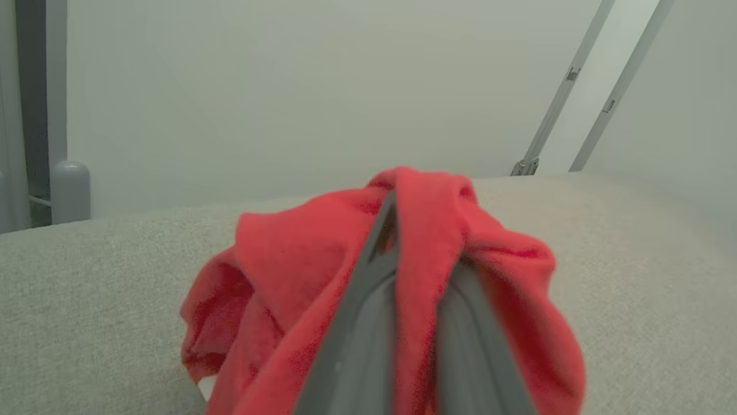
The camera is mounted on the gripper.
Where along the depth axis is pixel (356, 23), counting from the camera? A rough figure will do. 24 inches
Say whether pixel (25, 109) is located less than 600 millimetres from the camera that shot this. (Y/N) Y
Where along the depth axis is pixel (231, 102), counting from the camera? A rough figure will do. 23 inches
